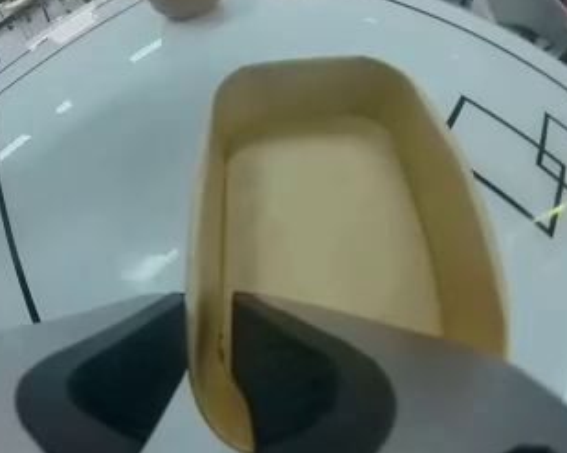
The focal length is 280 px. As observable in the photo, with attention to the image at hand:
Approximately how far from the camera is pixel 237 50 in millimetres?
214

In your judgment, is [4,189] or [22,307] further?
[4,189]

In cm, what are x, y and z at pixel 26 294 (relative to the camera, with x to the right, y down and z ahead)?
(-15.9, 5.5, 13.2)

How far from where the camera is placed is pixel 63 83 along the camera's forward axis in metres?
0.203

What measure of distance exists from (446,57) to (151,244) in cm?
28.1

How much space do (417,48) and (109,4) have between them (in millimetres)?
428

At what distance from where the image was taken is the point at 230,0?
0.822 ft

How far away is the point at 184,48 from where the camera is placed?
8.53 inches

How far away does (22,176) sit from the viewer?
0.533 feet

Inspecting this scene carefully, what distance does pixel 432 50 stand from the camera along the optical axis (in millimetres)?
214

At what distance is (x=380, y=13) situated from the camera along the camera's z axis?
9.23 inches

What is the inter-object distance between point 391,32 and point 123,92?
261 millimetres

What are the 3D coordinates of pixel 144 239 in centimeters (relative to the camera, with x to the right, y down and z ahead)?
(-8.1, 1.0, 15.2)

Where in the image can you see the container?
(329,215)

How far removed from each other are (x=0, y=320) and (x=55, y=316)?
49 mm

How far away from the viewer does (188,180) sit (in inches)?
6.57

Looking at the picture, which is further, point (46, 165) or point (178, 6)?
point (178, 6)

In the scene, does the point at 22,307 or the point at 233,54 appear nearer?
the point at 22,307
